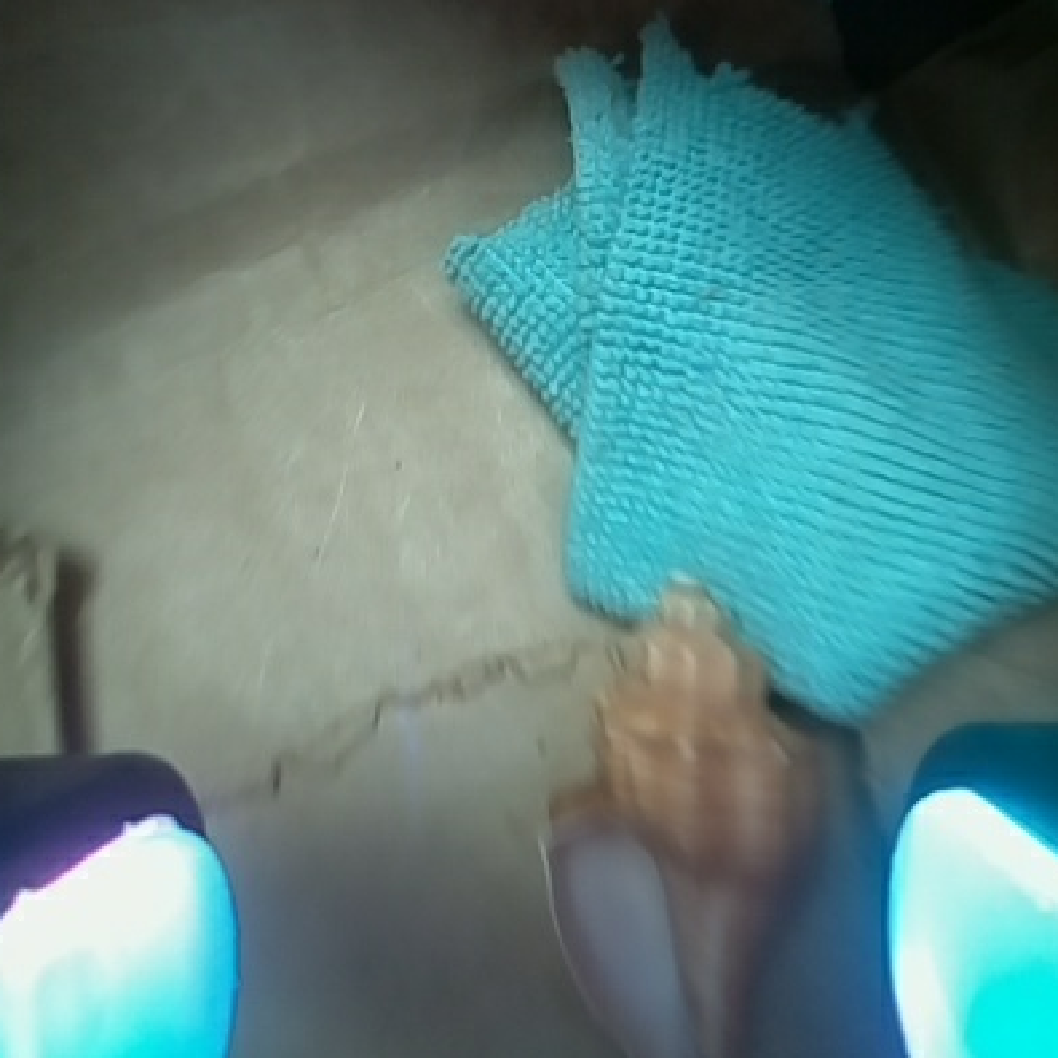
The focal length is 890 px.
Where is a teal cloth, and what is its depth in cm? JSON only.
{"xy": [828, 437], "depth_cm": 10.4}
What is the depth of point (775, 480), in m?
0.105
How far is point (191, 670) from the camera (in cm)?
12.4
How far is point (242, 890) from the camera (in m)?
0.118
